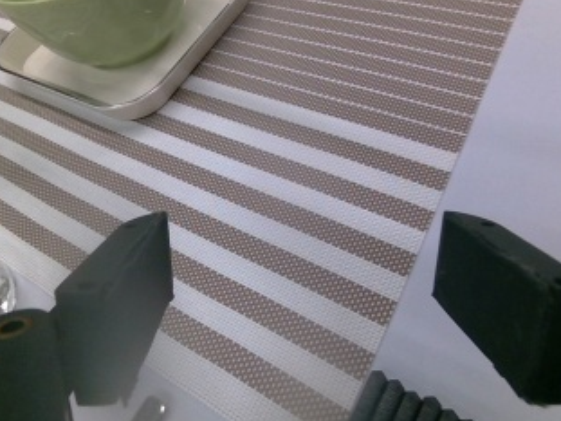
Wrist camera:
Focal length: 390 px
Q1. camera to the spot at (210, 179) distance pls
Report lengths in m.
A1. Its depth is about 0.205 m.

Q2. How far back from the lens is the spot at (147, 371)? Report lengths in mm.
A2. The camera is 161 mm from the spot at (147, 371).

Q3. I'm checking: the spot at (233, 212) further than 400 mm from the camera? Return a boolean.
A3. false

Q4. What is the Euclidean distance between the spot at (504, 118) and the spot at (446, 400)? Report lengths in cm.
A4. Estimated: 13.5 cm.

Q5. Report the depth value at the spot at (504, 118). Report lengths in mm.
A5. The depth is 194 mm.

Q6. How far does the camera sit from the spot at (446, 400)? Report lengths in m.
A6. 0.141 m or so.

